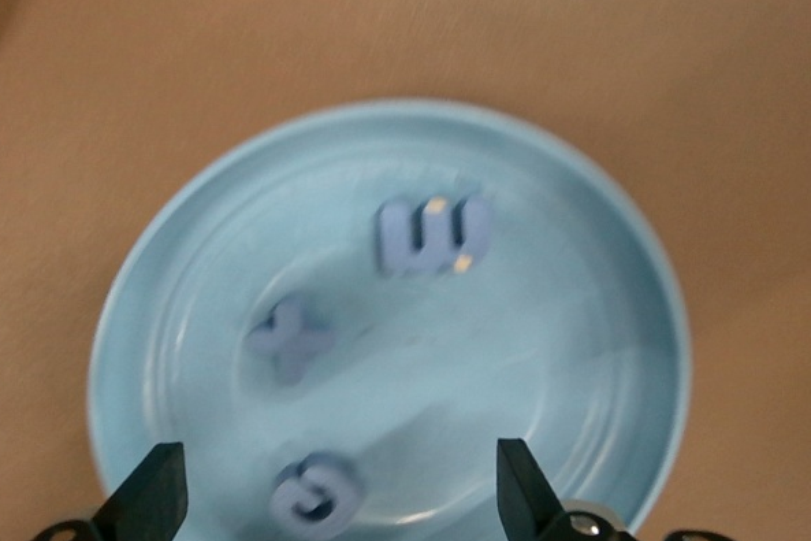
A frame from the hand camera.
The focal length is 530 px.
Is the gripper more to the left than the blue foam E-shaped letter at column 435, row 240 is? yes
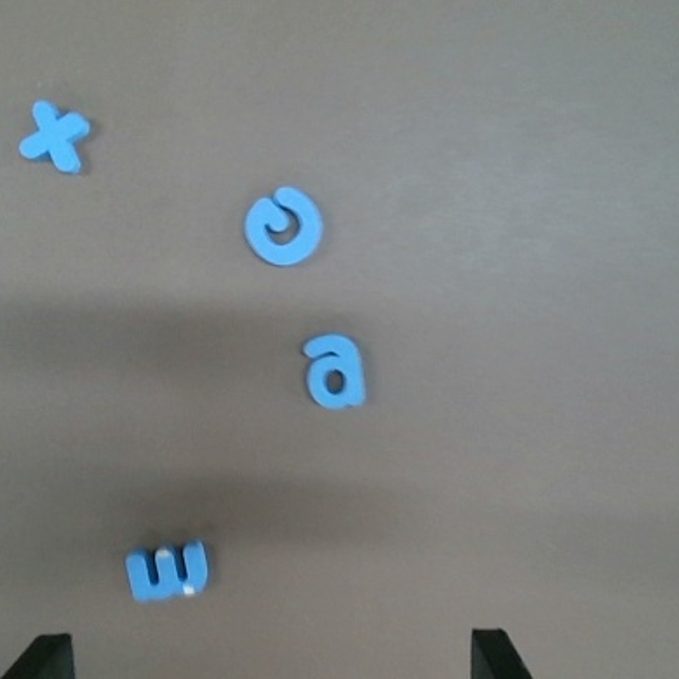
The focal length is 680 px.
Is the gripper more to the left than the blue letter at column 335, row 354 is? yes
